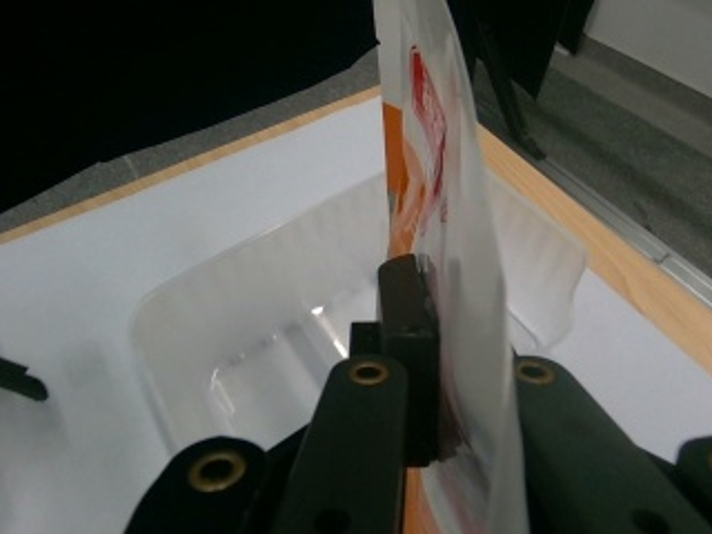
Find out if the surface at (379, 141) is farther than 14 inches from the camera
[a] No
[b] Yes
[b] Yes

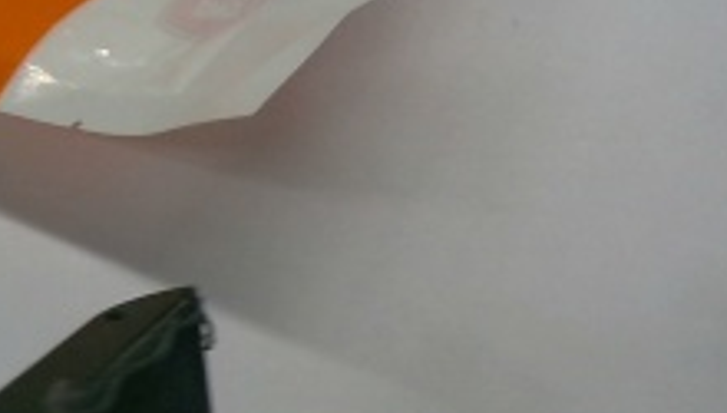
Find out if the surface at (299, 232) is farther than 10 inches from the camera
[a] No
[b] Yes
[a] No

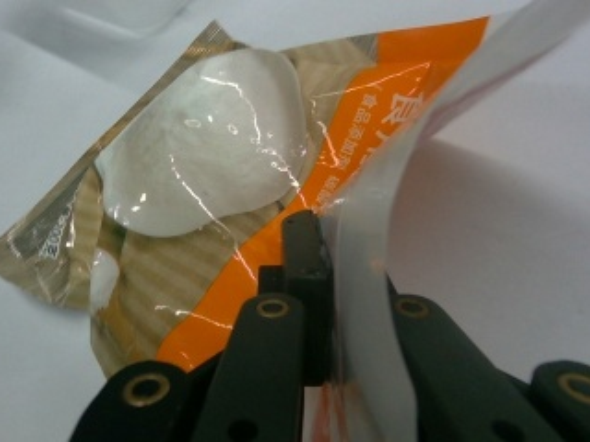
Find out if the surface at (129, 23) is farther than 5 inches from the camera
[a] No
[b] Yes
[b] Yes

